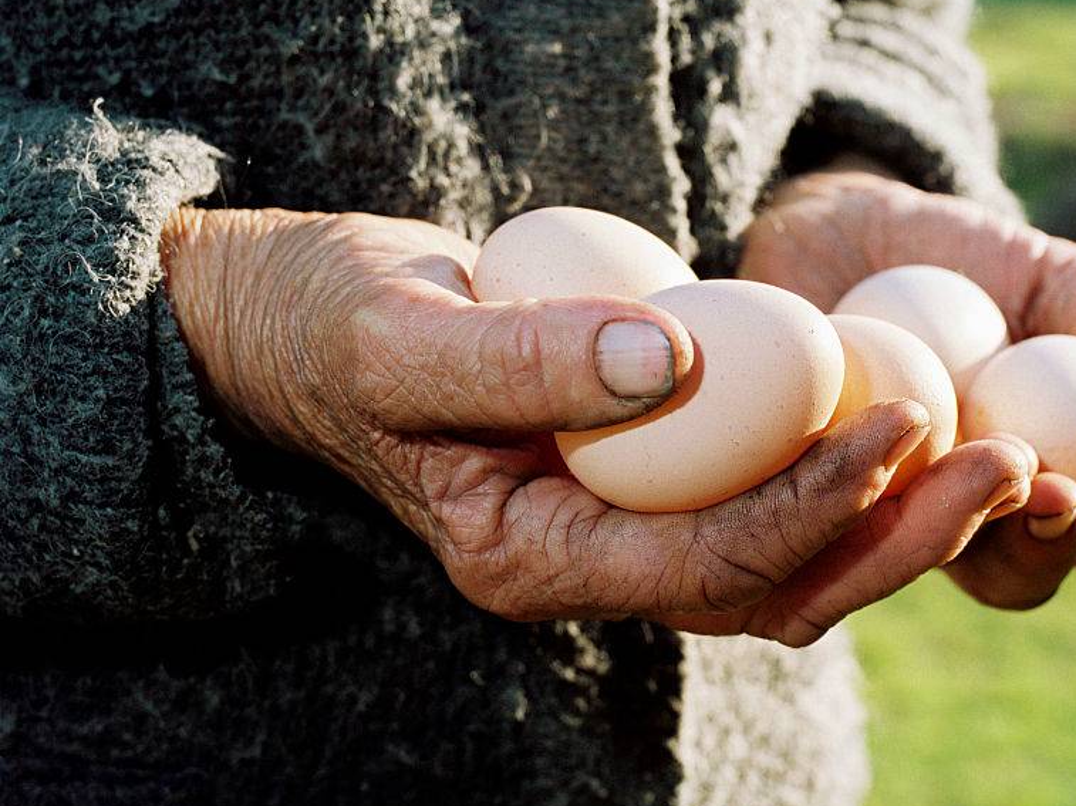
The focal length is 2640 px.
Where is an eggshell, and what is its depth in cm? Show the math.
Position in the image: (719, 404)
Edges: (606, 499), (822, 313)
Size in the image = sqrt((822 - 606)**2 + (499 - 313)**2) = 285 px
Actual size ~ 5.5 cm
Distance = focal length * actual size / size in the image = 2640 * 5.5 / 285 = 50.9 cm
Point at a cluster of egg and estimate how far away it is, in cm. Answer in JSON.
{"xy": [815, 371], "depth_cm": 51.1}
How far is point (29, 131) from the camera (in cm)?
49.2
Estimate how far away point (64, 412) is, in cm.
47.7
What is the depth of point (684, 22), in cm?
55.0
